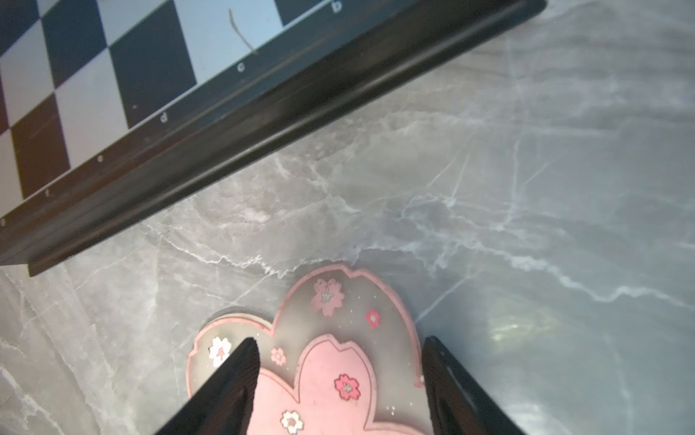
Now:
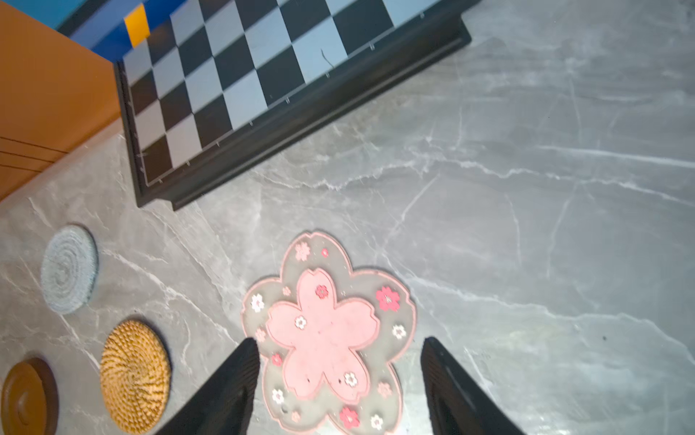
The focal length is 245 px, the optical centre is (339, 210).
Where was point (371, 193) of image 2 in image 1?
[340, 293]
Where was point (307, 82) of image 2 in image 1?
[201, 80]
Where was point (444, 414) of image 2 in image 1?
on the gripper
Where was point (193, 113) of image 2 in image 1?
[11, 127]
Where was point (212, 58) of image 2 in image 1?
[39, 21]
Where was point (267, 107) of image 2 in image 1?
[128, 127]
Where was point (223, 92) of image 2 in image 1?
[55, 92]
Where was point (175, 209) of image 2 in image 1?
[33, 273]
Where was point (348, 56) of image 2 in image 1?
[284, 25]
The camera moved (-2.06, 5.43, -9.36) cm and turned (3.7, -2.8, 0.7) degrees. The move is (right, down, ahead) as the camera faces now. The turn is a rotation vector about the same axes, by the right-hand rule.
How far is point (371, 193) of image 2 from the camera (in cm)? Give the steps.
Same point in image 1: (340, 293)
Lens distortion: small
Without the rotation = (340, 293) rotated by (-3.7, 2.8, -0.7) degrees = (353, 311)
Shift in y = 311 − 193 = 118 px
Pixels from centre = 311 − 210 = 101 px
Depth = (focal length × move down − pixels from centre × move ahead) / shift = (245 × 5.43 − 101 × (-9.36)) / 118 = (1330.35 − (-945.36)) / 118 = 2275.71 / 118 = 19.3 cm
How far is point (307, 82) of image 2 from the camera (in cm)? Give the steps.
Same point in image 1: (201, 80)
Lens distortion: small, but non-square pixels can throw off triangulation
Estimated depth ≈ 18.4 cm
